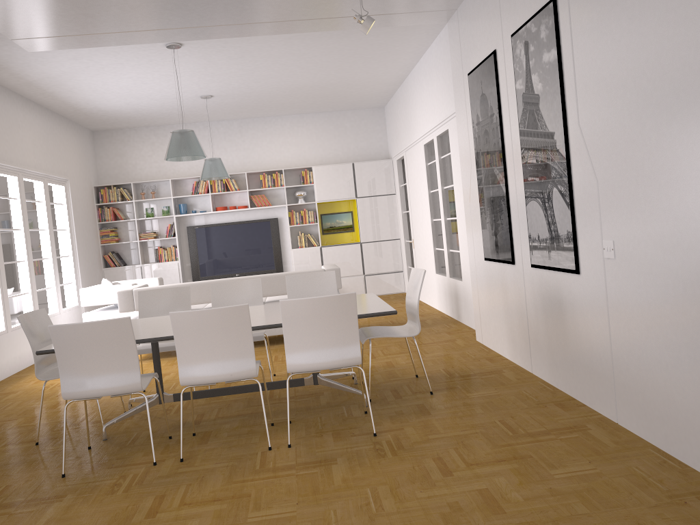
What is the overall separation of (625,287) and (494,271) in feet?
7.28

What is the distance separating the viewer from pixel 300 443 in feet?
12.6

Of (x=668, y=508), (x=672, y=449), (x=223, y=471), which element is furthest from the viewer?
(x=223, y=471)

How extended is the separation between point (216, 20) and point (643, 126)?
3.95 m

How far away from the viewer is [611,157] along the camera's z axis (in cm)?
339

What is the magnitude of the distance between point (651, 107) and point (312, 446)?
268cm

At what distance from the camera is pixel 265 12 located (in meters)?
5.47

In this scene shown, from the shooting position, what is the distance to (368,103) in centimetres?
1096

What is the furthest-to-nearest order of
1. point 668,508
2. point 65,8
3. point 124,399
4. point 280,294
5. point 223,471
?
point 280,294 > point 124,399 > point 65,8 > point 223,471 > point 668,508

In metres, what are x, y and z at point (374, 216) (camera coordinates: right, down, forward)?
(0.45, -0.61, 11.13)

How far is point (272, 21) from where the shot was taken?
572 cm

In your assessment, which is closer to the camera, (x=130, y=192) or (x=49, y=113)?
(x=49, y=113)

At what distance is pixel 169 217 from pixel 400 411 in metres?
7.72

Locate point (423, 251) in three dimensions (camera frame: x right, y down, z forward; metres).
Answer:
(1.13, 0.02, 9.34)

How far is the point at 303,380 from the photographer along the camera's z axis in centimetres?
474

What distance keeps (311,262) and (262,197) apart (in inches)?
57.8

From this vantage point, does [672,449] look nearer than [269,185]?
Yes

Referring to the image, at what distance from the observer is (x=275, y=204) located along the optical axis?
11.3 m

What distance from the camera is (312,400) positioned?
4.75 metres

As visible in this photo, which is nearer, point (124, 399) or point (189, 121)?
point (124, 399)

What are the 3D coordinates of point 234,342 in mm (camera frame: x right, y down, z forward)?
(-708, 572, 3726)

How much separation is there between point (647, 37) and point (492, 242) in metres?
2.74

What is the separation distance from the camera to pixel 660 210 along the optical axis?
2988 millimetres
